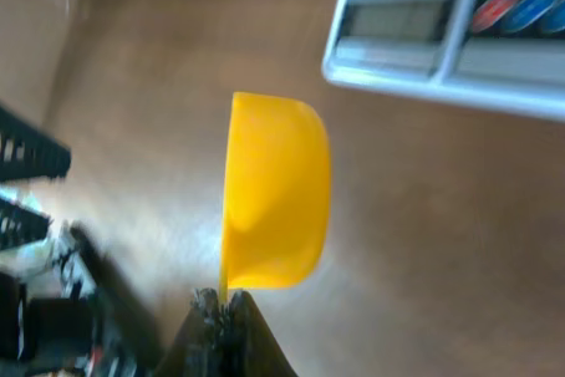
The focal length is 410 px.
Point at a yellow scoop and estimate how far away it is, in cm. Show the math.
Position in the image: (276, 200)
Endpoints: (272, 287), (281, 99)
Apparent size = √((281 - 272)² + (287 - 99)²) = 188 px
Actual size ≈ 4.9 cm
Depth = focal length · actual size / apparent size = 410 · 4.9 / 188 = 10.7 cm
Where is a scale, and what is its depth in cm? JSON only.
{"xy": [484, 25], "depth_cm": 17.4}
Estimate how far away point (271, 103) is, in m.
0.108
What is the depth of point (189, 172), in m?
0.370
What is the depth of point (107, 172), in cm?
52.0
